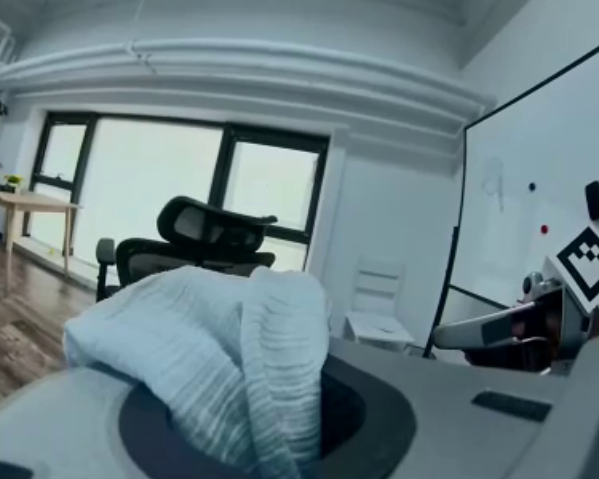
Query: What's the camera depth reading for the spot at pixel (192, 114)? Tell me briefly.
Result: About 181 centimeters from the camera.
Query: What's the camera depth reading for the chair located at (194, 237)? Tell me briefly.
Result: About 61 centimeters from the camera.
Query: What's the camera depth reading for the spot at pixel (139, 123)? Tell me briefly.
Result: About 195 centimeters from the camera.
